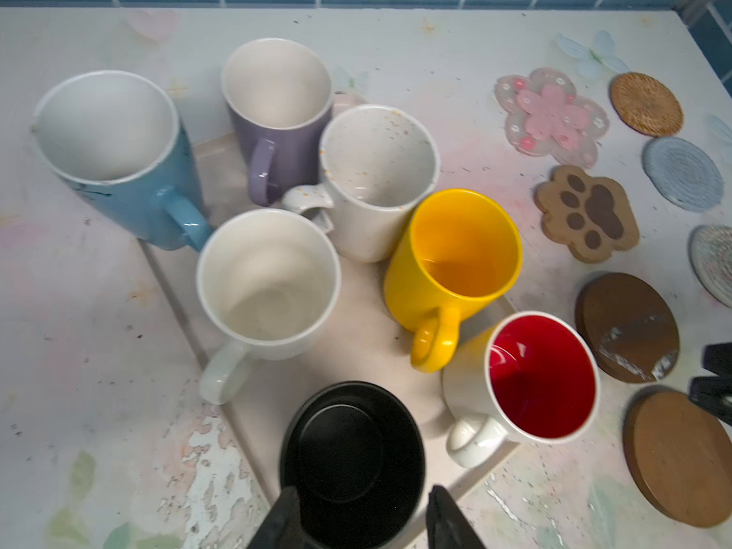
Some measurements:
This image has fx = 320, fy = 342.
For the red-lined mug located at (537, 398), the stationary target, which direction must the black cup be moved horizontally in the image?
right
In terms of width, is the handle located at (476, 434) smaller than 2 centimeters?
no
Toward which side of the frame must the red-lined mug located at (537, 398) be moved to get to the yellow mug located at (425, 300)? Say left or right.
left
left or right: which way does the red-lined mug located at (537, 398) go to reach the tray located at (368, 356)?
left
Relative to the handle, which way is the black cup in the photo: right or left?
left
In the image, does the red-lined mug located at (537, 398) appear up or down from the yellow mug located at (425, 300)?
down
